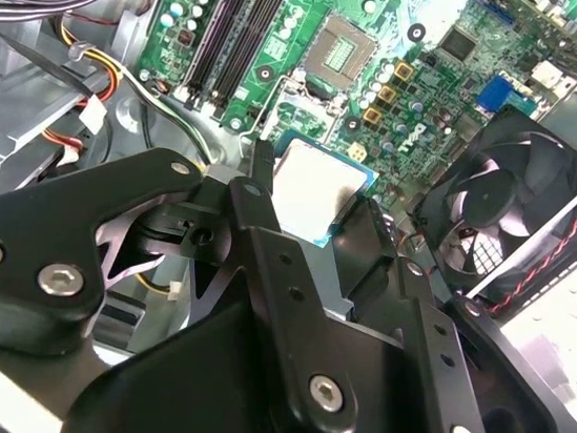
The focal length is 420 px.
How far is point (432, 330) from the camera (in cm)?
9.2
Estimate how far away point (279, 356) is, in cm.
6.6
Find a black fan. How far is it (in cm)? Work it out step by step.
Location: (515, 177)
Edges: (437, 260), (553, 137)
Size in pixels = √((553 - 437)² + (260 - 137)²) = 169 px
True size ≈ 9.1 cm
Depth = focal length · true size / size in pixels = 420 · 9.1 / 169 = 22.6 cm
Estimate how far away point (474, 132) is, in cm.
29.8
